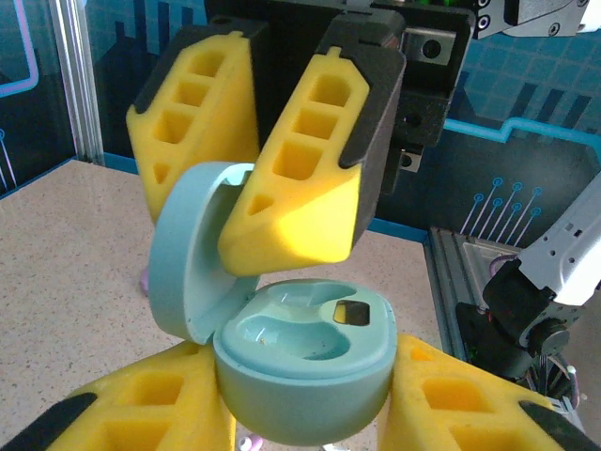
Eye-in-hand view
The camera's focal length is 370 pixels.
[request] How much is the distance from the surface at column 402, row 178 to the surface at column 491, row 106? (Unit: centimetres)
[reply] 18.8
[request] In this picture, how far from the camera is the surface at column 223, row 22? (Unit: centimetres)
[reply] 11.9
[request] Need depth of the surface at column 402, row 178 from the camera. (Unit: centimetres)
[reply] 69.0
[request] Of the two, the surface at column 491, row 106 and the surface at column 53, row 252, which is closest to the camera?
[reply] surface at column 53, row 252
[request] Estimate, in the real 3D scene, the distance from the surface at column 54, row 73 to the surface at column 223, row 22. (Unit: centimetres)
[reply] 70.4
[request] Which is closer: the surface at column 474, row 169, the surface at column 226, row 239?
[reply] surface at column 226, row 239
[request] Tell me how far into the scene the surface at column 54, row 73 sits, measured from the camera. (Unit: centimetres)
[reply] 64.9
